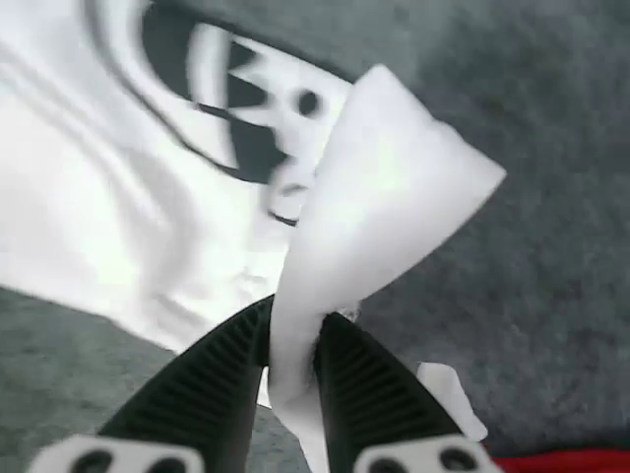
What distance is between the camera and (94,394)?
0.22 m

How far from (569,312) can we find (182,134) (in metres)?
0.19

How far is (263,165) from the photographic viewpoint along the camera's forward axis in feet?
0.59

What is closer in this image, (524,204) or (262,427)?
(524,204)

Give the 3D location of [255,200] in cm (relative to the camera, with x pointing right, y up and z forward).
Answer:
(-2.9, 1.5, 18.4)

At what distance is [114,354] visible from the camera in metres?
0.21

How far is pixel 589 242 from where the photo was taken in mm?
192

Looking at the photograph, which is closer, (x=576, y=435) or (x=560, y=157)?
(x=560, y=157)

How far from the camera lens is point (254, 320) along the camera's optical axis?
11.9 cm

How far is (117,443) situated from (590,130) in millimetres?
188

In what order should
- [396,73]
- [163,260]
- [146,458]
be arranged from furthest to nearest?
[163,260], [396,73], [146,458]

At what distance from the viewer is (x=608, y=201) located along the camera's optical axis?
0.19 m

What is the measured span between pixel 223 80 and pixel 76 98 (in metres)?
0.06

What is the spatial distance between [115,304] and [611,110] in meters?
0.22

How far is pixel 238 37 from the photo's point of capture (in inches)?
6.38

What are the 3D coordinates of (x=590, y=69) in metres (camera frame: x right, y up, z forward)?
(0.099, 0.063, 0.167)

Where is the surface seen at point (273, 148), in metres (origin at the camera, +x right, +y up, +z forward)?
(-0.021, 0.035, 0.177)

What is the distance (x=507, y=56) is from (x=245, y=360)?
0.467ft

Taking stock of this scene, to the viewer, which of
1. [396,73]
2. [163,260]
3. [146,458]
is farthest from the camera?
[163,260]

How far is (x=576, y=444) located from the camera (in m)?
0.23

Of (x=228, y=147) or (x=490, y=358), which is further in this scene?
(x=490, y=358)

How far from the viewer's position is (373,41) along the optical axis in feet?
0.53

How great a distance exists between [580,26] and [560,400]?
172 mm
